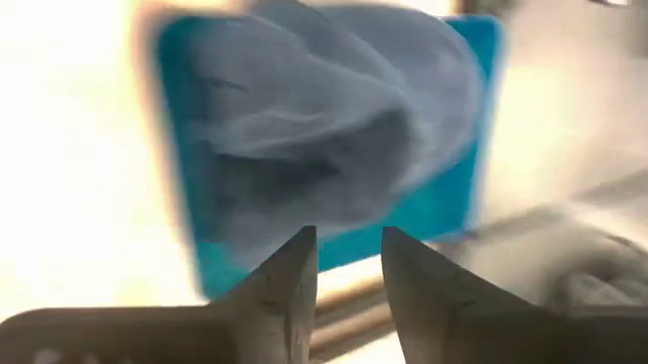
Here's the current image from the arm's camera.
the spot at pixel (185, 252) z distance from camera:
10 in
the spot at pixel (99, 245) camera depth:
9 in
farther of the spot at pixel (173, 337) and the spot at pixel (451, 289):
The spot at pixel (451, 289)
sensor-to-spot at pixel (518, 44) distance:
14 in
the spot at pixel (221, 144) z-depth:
8 in
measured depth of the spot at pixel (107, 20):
8 in
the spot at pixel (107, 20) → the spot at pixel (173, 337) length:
9 in
